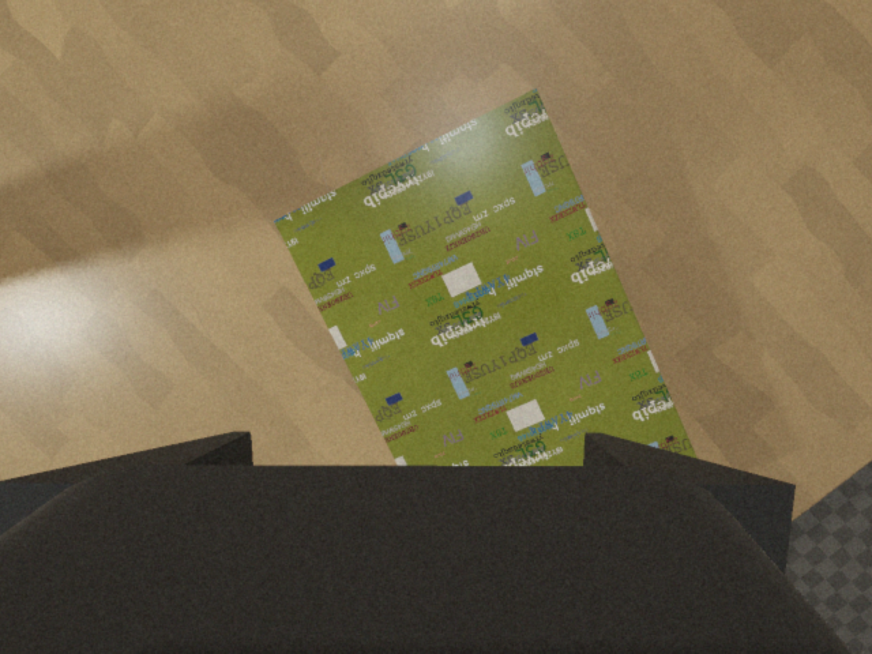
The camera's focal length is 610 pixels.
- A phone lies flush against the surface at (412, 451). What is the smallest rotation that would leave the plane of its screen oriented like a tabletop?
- 0°
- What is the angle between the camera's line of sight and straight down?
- 13°
